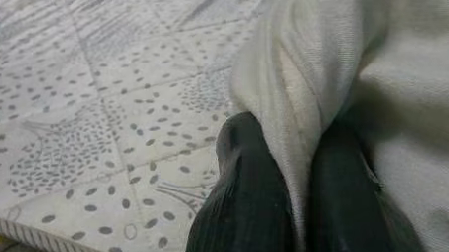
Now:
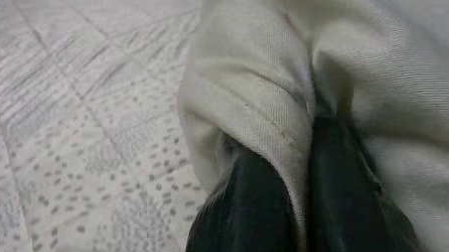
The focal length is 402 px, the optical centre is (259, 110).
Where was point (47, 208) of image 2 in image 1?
[141, 138]
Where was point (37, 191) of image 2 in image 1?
[128, 118]
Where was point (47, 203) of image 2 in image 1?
[141, 133]
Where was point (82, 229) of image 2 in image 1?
[186, 169]
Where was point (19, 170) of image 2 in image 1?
[105, 91]
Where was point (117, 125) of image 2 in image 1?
[213, 62]
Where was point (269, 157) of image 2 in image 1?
moved
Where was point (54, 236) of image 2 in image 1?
[153, 171]
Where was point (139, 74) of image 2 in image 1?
[230, 13]
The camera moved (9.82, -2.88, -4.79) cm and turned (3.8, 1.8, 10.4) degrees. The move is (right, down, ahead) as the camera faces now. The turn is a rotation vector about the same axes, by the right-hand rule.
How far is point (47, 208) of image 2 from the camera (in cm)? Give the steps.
Same point in image 1: (141, 138)
Lens distortion: small
Without the rotation = (141, 138) rotated by (-3.8, -1.8, -10.4) degrees = (136, 188)
Parallax in x = 136 − 47 = 89 px
Pixels from centre = 136 − 259 = -123 px
Depth = (focal length × move right − pixels from centre × move ahead) ÷ parallax = (402 × 9.82 − (-123) × (-4.79)) ÷ 89 = (3947.64 − 589.17) ÷ 89 = 3358.47 ÷ 89 = 37.7 cm
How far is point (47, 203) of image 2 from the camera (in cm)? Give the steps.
Same point in image 1: (141, 133)
Lens distortion: small
Without the rotation = (141, 133) rotated by (-3.8, -1.8, -10.4) degrees = (135, 183)
Parallax in x = 135 − 47 = 88 px
Pixels from centre = 135 − 259 = -124 px
Depth = (focal length × move right − pixels from centre × move ahead) ÷ parallax = (402 × 9.82 − (-124) × (-4.79)) ÷ 88 = (3947.64 − 593.96) ÷ 88 = 3353.68 ÷ 88 = 38.1 cm
